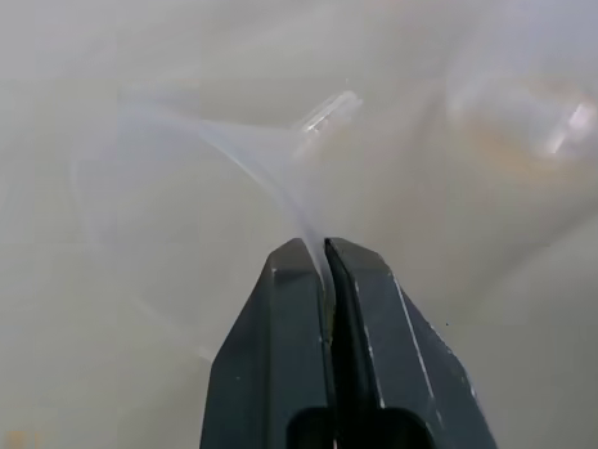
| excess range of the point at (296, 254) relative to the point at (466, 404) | 2.2 centimetres |
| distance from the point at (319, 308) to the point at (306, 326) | 0.4 centimetres |
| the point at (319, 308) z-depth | 6.9 centimetres |
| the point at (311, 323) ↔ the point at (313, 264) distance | 1.4 centimetres |
